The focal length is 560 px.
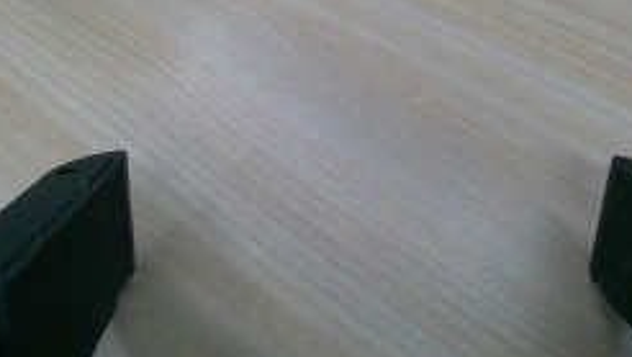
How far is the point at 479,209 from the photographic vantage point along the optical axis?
0.109 m

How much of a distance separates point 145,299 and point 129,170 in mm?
26

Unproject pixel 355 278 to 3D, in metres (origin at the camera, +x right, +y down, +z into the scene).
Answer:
(0.007, 0.018, 0.103)

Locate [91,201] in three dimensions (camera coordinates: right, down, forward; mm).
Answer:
(-28, 3, 69)

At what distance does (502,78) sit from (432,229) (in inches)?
1.54

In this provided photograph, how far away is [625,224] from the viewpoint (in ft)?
0.268

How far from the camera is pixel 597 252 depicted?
0.100 meters

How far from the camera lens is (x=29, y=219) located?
62 mm

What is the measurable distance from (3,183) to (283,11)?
7.0cm

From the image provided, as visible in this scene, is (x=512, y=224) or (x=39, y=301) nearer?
(x=39, y=301)

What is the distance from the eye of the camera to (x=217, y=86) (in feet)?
0.392

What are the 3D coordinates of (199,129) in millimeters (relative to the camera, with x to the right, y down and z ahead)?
(-24, -10, 115)

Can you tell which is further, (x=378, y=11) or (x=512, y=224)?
(x=378, y=11)

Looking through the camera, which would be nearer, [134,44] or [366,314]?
[366,314]

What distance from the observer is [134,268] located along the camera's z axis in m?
0.103

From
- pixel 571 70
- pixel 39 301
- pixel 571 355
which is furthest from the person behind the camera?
pixel 571 70

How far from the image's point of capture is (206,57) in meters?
0.123

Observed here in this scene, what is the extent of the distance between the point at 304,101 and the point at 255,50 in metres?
0.017

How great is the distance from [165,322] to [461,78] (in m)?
0.078

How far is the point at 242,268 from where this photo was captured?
0.104 meters

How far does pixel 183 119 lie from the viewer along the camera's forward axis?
0.116 meters

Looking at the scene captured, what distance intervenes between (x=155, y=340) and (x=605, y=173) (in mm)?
91

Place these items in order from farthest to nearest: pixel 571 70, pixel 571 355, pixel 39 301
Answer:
pixel 571 70 → pixel 571 355 → pixel 39 301
